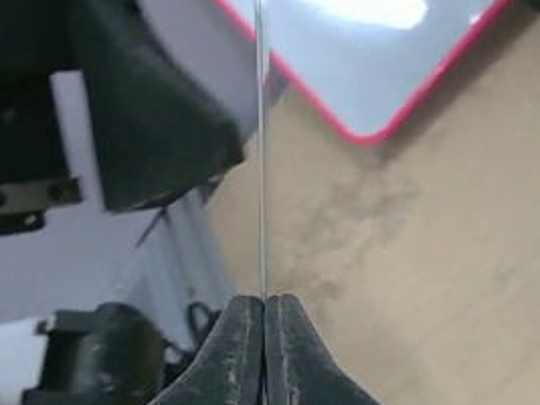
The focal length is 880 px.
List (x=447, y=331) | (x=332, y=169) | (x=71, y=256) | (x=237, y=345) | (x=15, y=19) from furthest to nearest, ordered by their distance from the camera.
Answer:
(x=71, y=256)
(x=332, y=169)
(x=447, y=331)
(x=15, y=19)
(x=237, y=345)

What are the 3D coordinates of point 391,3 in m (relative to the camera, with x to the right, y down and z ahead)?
(0.077, -0.126, 0.559)

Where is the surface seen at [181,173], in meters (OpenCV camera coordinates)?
(-0.025, -0.008, 0.246)

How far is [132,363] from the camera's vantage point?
1.773 feet

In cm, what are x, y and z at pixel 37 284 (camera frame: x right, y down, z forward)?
(-23.2, 8.2, 87.6)

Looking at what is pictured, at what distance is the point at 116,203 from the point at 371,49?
333 mm

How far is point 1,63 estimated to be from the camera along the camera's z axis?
0.28 metres

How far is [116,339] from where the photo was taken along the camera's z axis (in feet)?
1.78

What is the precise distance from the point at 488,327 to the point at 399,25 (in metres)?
0.20

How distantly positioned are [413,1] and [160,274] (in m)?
0.38

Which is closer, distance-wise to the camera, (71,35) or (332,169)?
(71,35)

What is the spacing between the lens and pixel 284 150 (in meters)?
0.72

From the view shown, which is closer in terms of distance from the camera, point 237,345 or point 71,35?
point 237,345

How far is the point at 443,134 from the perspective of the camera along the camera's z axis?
563mm

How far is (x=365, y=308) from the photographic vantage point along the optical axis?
562 mm

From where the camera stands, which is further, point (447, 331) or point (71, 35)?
point (447, 331)

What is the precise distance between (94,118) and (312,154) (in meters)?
0.41

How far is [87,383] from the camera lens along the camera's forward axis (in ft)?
1.72

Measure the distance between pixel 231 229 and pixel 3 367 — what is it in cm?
26.7

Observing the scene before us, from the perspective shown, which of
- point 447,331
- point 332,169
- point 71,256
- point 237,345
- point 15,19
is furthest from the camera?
point 71,256

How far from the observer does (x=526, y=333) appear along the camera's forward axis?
1.466 feet

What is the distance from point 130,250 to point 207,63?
0.697 feet

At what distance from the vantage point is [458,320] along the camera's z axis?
48.9 cm
